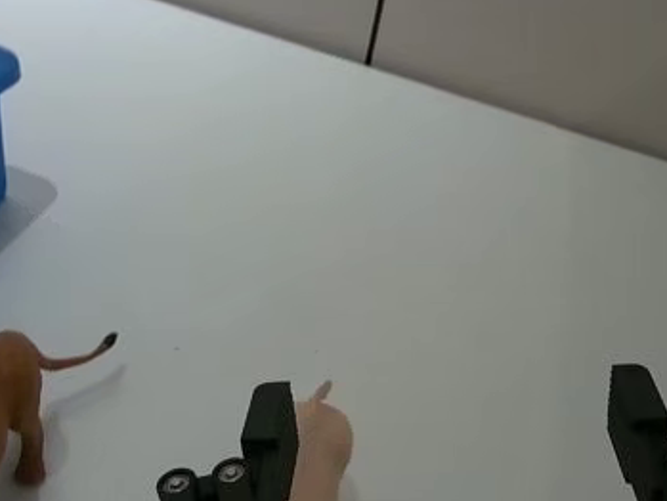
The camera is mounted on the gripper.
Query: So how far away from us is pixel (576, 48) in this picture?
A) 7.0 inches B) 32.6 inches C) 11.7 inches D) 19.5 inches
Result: D) 19.5 inches
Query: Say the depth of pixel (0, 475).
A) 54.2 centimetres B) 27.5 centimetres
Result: B) 27.5 centimetres
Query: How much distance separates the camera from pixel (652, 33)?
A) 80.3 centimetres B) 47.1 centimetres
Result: B) 47.1 centimetres
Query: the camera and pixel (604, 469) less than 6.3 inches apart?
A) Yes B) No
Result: B) No
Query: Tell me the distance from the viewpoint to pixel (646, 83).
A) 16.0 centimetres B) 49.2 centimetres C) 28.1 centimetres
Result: B) 49.2 centimetres
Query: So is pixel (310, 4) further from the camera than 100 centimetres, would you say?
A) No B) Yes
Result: A) No
